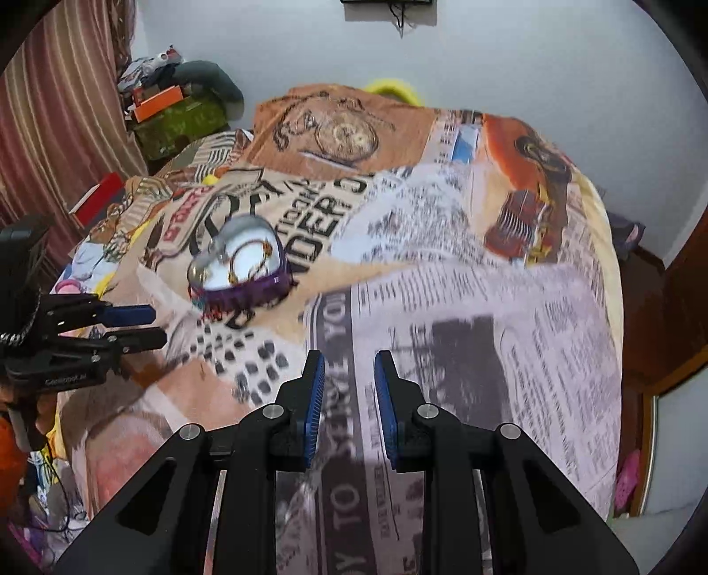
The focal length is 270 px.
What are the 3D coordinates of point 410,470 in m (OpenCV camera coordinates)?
(0.019, 0.051, 0.065)

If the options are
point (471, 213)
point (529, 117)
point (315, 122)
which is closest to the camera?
point (471, 213)

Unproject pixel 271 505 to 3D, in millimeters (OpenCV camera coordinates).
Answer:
(-16, 47, 45)

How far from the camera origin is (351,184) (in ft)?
1.059

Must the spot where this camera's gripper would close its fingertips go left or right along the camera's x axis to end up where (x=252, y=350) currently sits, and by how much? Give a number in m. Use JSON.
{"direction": "left", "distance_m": 0.065}

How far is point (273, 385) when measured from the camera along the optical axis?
0.165m

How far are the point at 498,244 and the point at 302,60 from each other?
4.610 ft

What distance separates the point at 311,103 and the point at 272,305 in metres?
0.475

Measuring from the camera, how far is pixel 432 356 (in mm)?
179

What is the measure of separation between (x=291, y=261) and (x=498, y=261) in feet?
0.684

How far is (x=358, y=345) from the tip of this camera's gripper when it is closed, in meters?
0.053

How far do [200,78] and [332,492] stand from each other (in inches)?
67.77

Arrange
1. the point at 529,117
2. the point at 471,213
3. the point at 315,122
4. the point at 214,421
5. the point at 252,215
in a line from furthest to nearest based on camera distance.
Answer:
the point at 529,117, the point at 315,122, the point at 471,213, the point at 252,215, the point at 214,421

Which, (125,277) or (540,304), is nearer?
(540,304)

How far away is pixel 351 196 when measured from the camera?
31.5 cm

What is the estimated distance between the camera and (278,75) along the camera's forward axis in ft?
3.620

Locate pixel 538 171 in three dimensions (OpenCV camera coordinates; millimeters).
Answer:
(373, -234, 393)

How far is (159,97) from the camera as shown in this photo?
884 mm

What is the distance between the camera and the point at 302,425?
73mm

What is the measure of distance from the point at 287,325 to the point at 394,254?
0.118 metres

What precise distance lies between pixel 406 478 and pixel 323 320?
0.383 feet

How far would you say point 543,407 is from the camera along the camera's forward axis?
15.5 cm

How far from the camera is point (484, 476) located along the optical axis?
0.200ft

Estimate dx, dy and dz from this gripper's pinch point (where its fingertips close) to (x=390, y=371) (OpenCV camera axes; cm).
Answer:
(1.6, -0.7, -3.1)

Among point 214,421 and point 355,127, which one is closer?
point 214,421

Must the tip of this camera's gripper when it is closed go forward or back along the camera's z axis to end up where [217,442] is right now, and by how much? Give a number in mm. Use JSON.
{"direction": "back", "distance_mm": 62}

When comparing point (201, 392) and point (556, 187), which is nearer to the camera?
point (201, 392)
